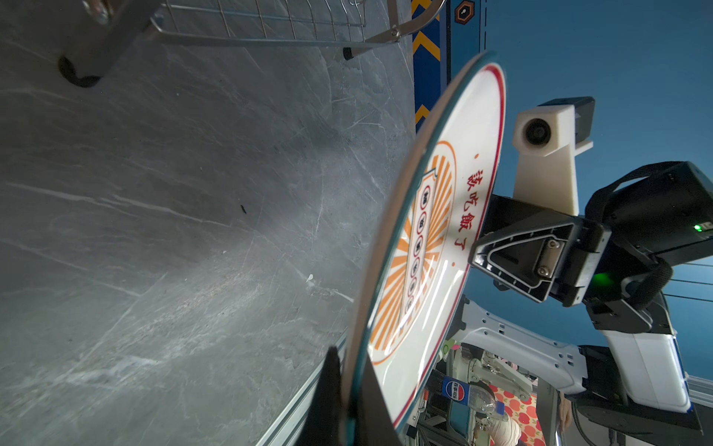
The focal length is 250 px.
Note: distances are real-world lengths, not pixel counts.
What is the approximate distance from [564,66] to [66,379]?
835 mm

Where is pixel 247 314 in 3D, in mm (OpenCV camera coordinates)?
(-101, 90, 250)

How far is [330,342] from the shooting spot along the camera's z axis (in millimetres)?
377

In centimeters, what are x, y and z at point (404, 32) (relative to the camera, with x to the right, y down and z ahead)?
(7.2, -21.9, 31.4)

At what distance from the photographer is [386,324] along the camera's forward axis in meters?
0.122

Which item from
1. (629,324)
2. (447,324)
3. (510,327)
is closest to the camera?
(447,324)

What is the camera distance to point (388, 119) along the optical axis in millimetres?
505

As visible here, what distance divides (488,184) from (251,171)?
0.207 meters

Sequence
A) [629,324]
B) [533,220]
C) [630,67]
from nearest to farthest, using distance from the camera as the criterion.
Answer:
1. [533,220]
2. [629,324]
3. [630,67]

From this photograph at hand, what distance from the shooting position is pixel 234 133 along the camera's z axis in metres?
0.228

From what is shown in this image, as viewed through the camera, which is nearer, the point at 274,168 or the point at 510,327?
the point at 274,168

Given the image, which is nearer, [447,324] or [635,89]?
[447,324]

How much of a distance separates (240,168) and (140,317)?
0.435 feet

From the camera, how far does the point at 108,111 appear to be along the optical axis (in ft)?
0.512

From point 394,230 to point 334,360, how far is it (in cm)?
4.7

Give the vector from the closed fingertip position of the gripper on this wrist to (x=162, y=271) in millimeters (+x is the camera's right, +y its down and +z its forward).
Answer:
(-137, -14, 92)

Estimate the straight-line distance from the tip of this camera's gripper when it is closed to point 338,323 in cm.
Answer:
31.4

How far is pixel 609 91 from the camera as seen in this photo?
0.512 m

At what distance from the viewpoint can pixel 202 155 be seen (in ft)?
0.674

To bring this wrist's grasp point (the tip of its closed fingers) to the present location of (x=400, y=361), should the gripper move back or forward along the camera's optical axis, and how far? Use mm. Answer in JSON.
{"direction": "forward", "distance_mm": 60}

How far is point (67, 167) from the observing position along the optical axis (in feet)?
0.469

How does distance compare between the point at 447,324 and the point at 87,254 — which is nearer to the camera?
the point at 87,254

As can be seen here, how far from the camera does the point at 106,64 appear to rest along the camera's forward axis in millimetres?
136

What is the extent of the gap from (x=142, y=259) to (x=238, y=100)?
146 millimetres

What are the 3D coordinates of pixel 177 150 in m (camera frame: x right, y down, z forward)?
(-0.129, -0.049, 0.190)

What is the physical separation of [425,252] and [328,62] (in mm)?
295

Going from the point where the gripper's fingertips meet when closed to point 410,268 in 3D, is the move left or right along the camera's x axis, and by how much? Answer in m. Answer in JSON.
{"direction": "right", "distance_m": 0.034}
